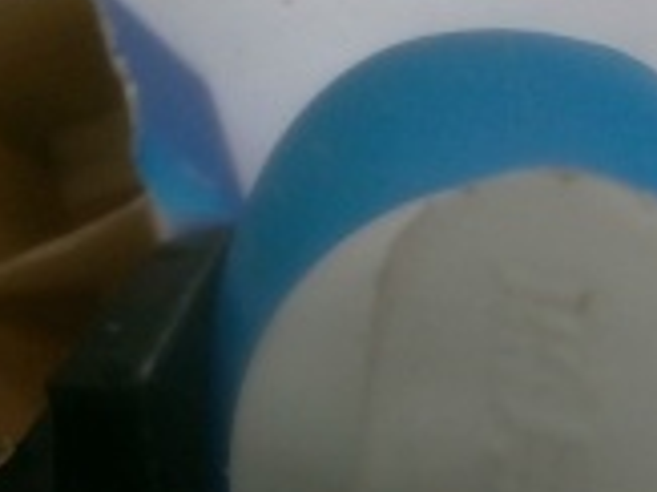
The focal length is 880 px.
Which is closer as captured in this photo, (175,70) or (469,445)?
(469,445)

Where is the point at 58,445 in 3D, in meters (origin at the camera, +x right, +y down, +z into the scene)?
(-0.022, 0.017, 0.074)

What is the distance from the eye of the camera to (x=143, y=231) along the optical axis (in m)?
0.330

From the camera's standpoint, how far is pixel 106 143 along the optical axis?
49.3 cm

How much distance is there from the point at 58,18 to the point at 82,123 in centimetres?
13.1

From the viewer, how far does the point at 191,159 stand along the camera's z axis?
38.9 centimetres

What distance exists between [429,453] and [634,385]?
16 mm

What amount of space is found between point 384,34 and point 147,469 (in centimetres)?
42.7

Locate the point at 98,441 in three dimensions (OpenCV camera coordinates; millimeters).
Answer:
(-19, 16, 74)

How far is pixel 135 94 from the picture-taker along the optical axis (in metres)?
0.334

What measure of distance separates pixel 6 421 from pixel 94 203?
6.38 inches

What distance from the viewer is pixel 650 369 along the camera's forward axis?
0.206 feet

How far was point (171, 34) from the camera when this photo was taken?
49.7 cm

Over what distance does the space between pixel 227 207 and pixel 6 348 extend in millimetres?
121

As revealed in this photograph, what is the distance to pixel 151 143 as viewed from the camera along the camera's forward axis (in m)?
0.335

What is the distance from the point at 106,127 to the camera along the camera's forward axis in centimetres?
49.3

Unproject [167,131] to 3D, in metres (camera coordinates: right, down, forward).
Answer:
(-0.066, -0.047, 0.369)

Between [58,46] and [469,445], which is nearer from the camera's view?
[469,445]

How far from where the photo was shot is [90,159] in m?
0.494

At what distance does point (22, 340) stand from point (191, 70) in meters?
0.163
